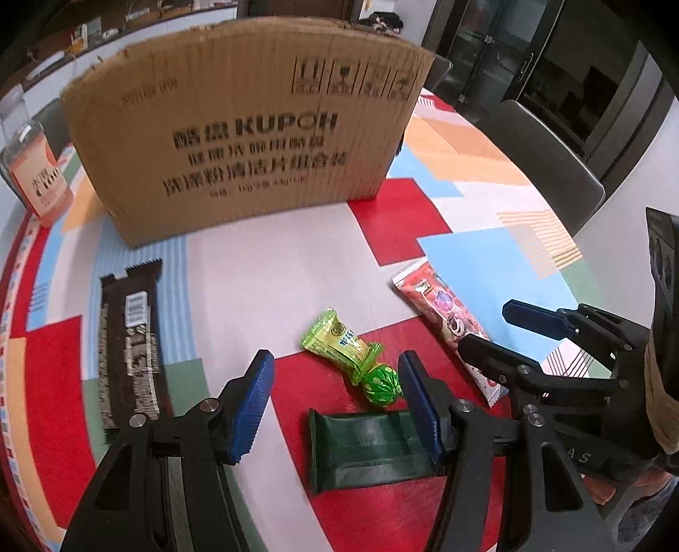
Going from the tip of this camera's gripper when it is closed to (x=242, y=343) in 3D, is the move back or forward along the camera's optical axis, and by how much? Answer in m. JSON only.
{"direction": "forward", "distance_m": 0.027}

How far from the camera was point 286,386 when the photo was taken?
0.494 feet

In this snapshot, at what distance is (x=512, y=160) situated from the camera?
1.563ft

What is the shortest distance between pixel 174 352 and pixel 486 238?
1.016 feet

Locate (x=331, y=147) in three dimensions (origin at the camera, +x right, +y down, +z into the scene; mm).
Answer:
(-3, -101, 166)

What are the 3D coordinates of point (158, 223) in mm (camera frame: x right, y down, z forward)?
(-137, -51, 162)

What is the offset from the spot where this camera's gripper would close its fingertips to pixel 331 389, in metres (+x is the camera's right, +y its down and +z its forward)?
(-0.003, 0.028, 0.023)

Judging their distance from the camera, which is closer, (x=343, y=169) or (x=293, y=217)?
(x=343, y=169)

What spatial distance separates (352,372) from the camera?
151mm

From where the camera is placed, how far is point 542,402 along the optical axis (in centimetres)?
8.3

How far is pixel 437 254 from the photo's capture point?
0.223 meters

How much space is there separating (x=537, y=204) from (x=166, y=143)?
0.504 m

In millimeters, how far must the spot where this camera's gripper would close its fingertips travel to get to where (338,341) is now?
26

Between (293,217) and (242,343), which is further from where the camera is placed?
(293,217)

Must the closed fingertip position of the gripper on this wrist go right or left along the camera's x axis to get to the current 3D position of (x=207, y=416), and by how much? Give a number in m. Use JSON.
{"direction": "left", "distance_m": 0.041}

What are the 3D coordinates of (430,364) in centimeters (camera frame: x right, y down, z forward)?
(6.7, 5.4, 17.2)

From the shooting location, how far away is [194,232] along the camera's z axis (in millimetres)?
191

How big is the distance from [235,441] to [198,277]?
14.0 cm

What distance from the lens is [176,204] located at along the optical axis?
0.513 feet

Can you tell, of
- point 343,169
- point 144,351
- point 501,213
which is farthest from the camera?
point 501,213

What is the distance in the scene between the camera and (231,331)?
0.526ft

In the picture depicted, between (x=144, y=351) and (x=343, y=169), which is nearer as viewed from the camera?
(x=144, y=351)

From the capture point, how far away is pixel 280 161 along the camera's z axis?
0.537 ft

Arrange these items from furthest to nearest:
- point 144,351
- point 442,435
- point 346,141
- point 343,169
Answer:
point 343,169, point 346,141, point 144,351, point 442,435

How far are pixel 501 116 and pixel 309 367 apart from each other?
0.729 metres

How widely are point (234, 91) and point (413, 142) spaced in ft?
0.986

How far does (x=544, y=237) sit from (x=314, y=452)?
15.65 inches
